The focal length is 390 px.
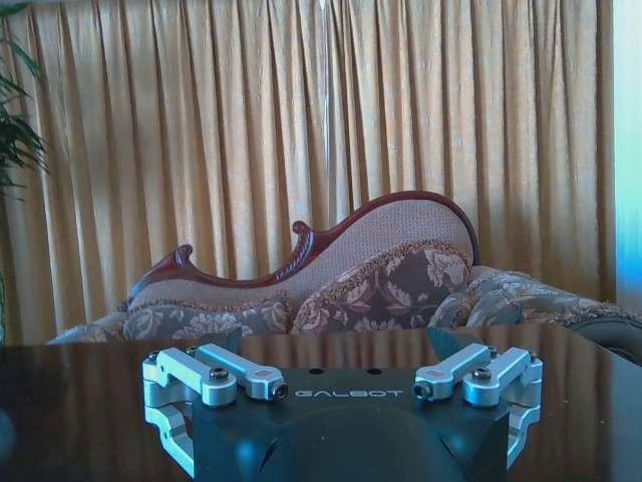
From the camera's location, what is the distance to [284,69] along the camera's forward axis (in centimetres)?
230.7

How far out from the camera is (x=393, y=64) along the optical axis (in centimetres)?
231.5

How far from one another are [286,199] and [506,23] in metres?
1.645

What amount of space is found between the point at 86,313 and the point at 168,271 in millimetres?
999

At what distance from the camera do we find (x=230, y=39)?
2309 mm

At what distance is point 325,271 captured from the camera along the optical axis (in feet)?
5.877

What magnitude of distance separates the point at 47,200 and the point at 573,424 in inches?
112.03

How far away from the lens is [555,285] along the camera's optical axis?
2346 mm

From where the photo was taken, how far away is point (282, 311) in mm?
1643

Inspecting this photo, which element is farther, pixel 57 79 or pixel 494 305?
pixel 57 79

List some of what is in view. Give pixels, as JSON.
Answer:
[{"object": "linkages", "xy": [216, 375]}]

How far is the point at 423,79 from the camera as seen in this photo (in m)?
2.317

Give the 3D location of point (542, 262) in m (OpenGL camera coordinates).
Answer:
(1.339, -0.113, -2.318)

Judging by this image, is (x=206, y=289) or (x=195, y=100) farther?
(x=195, y=100)

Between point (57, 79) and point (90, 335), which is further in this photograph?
point (57, 79)

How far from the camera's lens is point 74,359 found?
0.603m

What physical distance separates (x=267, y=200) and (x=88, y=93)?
127.0cm

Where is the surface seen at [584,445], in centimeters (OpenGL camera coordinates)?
(22.7, -17.2, -33.1)
